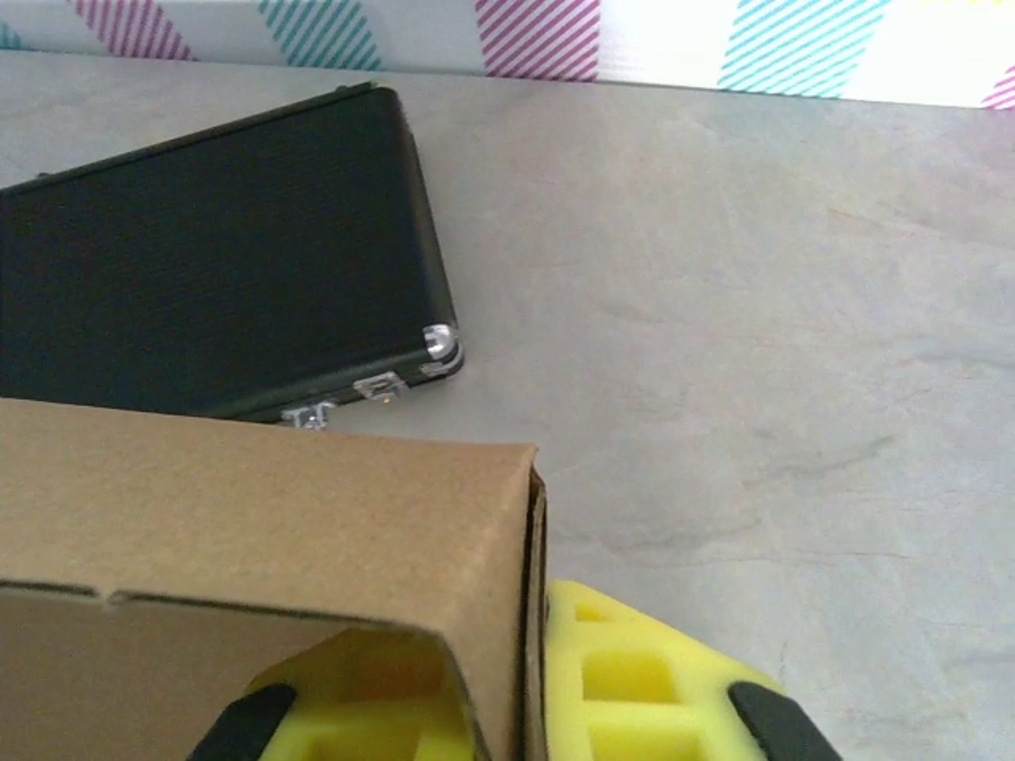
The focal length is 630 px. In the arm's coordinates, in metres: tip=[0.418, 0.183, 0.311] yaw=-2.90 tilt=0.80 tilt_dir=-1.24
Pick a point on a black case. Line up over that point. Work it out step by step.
Black case: at (245, 270)
Where the gripper would land: (552, 606)
Gap right in the picture ≈ -0.182 m
Gap up in the picture ≈ 0.197 m
Picture right, in the arm's axes = (cos(yaw), sin(yaw)) = (cos(-2.90), sin(-2.90)) = (-0.971, -0.239)
Picture up, in the arm's axes = (-sin(yaw), cos(yaw)) = (0.239, -0.971)
Move = gap right × picture right + gap up × picture up = -0.182 × (-0.971, -0.239) + 0.197 × (0.239, -0.971) = (0.224, -0.148) m
New position = tip + move = (0.418, 0.183) + (0.224, -0.148) = (0.642, 0.035) m
Distance to move = √(0.224² + (-0.148)²) = 0.268 m
Lined up to begin with (within 0.02 m)? 0.268 ≥ 0.02, so no
